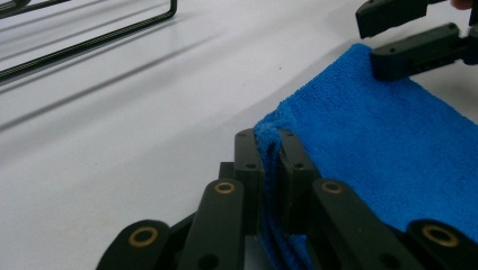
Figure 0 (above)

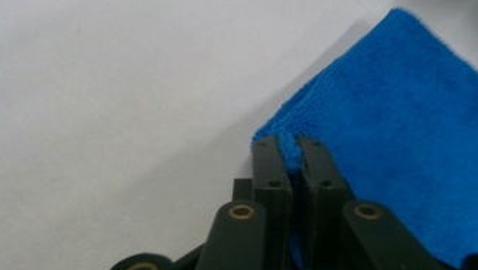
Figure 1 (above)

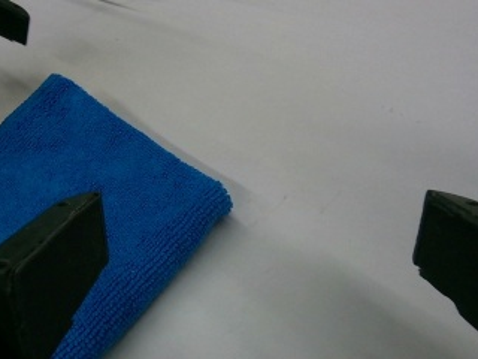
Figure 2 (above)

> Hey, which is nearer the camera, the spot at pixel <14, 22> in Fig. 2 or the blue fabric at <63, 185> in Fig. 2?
The blue fabric at <63, 185> in Fig. 2, by the look of it.
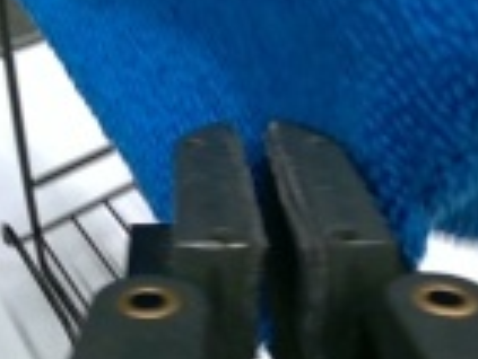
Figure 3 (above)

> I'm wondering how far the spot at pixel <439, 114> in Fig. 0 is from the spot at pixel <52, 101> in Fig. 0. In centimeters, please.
My estimate is 23.1 centimeters.
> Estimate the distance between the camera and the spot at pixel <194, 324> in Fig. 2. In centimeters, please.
Around 13.2 centimeters.
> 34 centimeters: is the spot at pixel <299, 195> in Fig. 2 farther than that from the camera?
Nope.
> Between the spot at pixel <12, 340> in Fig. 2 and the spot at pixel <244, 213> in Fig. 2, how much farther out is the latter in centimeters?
Approximately 9.9 centimeters.
